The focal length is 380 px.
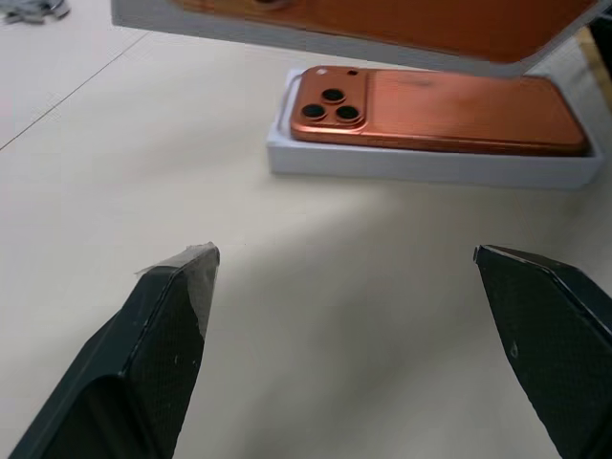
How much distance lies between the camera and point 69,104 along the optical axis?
0.875ft

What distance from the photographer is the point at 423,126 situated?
0.20 m

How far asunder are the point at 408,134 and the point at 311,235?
0.238 ft

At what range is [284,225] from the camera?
184 mm

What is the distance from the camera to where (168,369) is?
68 mm

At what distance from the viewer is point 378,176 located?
0.671 feet

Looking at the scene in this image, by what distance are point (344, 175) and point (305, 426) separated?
0.420 feet

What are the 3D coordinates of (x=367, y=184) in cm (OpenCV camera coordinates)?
(3.3, -2.5, 20.1)

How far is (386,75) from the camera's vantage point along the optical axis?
0.738ft

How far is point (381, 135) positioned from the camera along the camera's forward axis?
0.630ft

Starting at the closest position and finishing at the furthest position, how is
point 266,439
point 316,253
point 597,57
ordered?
point 266,439 → point 316,253 → point 597,57

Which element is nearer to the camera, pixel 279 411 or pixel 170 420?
pixel 170 420

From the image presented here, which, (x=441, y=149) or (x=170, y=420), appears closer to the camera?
(x=170, y=420)

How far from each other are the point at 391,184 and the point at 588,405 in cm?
14.8

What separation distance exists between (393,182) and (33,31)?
0.37 meters

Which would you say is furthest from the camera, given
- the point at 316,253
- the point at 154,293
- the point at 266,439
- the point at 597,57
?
the point at 597,57

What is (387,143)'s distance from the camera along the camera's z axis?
194mm

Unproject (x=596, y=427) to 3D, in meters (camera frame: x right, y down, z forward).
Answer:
(0.048, 0.033, 0.062)

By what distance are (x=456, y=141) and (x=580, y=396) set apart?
147mm

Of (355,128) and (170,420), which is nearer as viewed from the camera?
(170,420)

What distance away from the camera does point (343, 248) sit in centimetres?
17.3

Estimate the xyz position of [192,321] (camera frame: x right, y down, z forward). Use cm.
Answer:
(-2.4, 1.9, 8.0)
